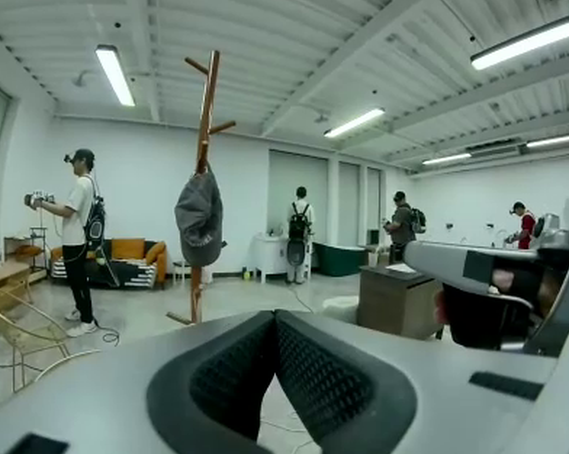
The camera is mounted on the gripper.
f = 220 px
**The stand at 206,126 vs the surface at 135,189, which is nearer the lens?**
The stand at 206,126

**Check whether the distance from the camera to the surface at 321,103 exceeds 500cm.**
No

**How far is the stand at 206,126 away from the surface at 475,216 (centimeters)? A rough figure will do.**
774cm

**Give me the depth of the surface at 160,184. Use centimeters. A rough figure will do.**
442cm

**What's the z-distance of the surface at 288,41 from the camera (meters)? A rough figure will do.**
2.29m

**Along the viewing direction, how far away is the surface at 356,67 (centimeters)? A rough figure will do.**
275cm

